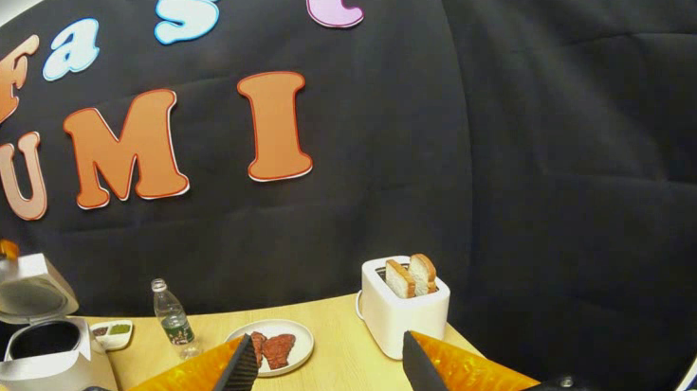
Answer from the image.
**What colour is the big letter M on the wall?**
Orange

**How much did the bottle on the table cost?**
I can't tell from the photo how much the bottle cost.

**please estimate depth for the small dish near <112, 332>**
22.7 inches

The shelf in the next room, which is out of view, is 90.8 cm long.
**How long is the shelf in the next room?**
The shelf in the next room is 90.8 cm long.

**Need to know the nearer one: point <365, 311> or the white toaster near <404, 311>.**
the white toaster near <404, 311>

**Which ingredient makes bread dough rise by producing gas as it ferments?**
Yeast

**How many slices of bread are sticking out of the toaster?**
There are two slices of bread sticking out of the toaster.

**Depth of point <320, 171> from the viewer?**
30.5 inches

